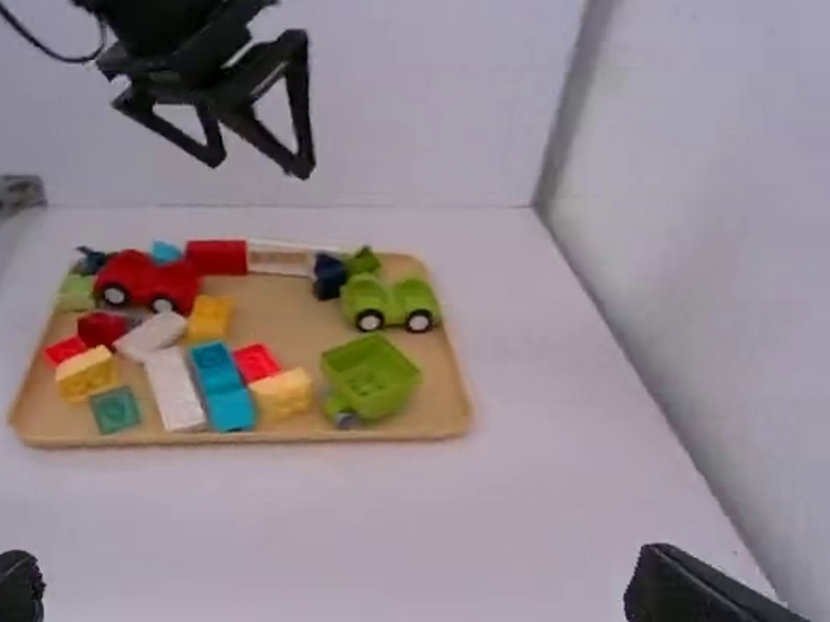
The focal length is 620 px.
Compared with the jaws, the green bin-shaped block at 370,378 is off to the right.
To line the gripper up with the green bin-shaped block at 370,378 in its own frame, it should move 3 cm to the right and 17 cm down.
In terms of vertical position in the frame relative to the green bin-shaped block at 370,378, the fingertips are further down.
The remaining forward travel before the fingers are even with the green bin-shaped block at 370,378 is 40 cm.
